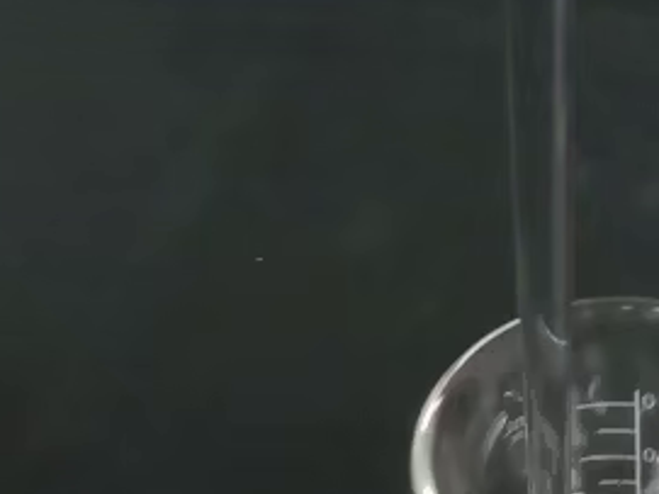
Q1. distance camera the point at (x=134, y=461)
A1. about 386 millimeters

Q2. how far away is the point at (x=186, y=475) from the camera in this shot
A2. about 380 millimeters

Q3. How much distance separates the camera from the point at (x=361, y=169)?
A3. about 451 millimeters

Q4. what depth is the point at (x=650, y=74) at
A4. about 461 millimeters

